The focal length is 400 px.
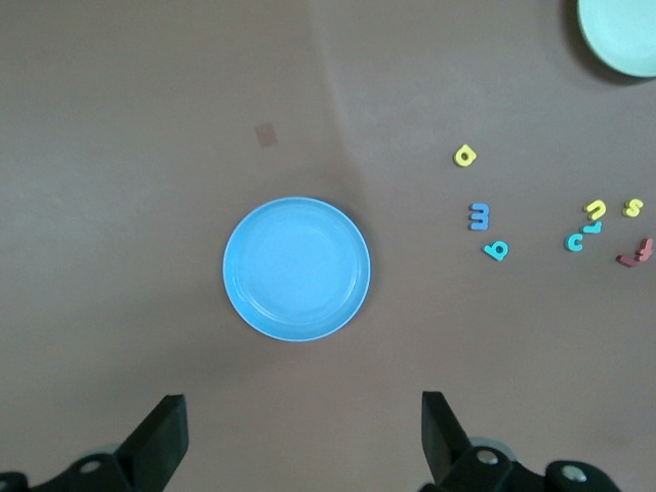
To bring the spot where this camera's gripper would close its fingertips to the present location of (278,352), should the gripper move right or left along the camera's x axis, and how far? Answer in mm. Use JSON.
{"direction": "left", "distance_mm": 66}

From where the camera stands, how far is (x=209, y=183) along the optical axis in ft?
1.76

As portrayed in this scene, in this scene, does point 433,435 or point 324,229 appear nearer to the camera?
point 433,435

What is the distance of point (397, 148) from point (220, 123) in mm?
239

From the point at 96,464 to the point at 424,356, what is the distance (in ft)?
1.73

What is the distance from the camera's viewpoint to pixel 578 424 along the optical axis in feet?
1.99

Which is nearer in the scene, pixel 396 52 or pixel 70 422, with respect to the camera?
pixel 396 52

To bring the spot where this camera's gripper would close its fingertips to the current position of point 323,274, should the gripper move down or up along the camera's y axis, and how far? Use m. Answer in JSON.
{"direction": "up", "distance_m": 0.029}

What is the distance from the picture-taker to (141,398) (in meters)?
0.57

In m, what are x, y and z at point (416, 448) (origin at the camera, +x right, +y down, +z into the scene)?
(0.130, 0.301, 0.601)

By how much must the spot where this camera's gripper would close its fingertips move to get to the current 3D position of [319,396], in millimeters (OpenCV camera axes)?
(-7, 152, 420)

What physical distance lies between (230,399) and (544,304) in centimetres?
48.1

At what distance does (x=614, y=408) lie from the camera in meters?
0.60

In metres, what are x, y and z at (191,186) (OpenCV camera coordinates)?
(-0.190, -0.087, 0.537)

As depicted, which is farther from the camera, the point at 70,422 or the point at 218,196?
the point at 70,422

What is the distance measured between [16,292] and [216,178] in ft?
1.06

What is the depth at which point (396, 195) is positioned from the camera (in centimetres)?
55.0

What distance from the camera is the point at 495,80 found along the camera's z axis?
0.53m

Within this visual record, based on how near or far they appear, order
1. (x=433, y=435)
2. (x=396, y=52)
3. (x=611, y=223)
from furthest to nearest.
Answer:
(x=611, y=223) → (x=396, y=52) → (x=433, y=435)

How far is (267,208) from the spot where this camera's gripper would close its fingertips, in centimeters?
39.2

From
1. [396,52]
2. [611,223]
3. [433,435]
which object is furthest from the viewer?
[611,223]

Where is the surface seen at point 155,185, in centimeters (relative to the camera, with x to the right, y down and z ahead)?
(-23.8, -8.9, 53.5)

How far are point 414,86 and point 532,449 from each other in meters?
0.57

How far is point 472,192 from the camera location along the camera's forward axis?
1.812ft

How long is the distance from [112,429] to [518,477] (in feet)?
2.10

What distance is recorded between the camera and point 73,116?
0.52 metres

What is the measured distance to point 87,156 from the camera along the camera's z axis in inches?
20.71
